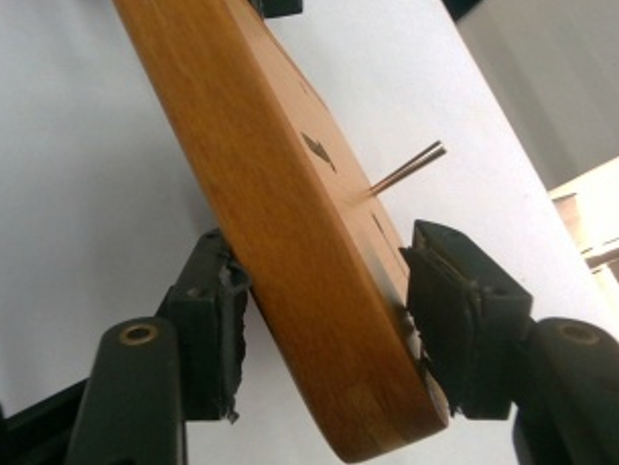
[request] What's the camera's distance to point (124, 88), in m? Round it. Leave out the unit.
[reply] 0.19
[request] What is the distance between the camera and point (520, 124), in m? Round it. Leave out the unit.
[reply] 1.76
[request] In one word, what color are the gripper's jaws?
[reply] Black
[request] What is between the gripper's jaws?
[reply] A thick wooden board
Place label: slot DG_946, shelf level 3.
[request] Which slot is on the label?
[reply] The label says slot DG_946.
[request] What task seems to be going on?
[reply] The gripper seems to be grasping or moving a wooden board.
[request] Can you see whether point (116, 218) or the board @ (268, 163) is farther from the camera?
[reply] point (116, 218)
